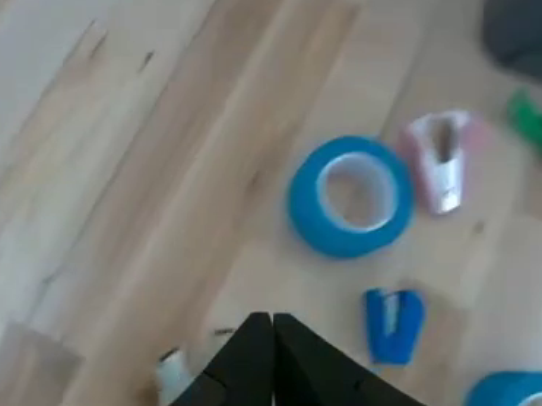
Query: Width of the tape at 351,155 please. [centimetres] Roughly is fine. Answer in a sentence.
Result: To fit around the tape at 351,155, the fingers should spread 6 centimetres.
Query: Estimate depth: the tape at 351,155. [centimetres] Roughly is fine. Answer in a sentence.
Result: From the lens, the tape at 351,155 is about 25 centimetres away.
